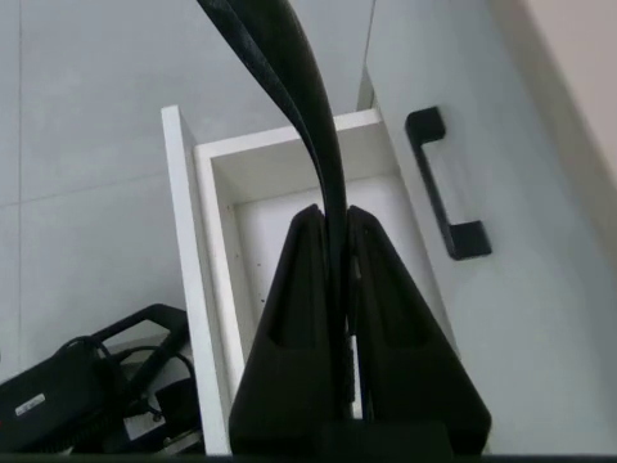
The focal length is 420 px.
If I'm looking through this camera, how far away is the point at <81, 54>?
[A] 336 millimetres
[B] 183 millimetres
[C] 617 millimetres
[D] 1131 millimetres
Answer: D
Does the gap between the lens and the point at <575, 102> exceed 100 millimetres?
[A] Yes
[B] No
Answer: A
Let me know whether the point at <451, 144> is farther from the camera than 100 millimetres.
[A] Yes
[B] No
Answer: A
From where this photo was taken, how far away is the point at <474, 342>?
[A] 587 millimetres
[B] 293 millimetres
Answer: B
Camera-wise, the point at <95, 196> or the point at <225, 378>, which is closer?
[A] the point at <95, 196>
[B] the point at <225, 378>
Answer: B
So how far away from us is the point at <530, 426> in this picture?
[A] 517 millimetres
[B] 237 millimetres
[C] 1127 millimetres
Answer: B
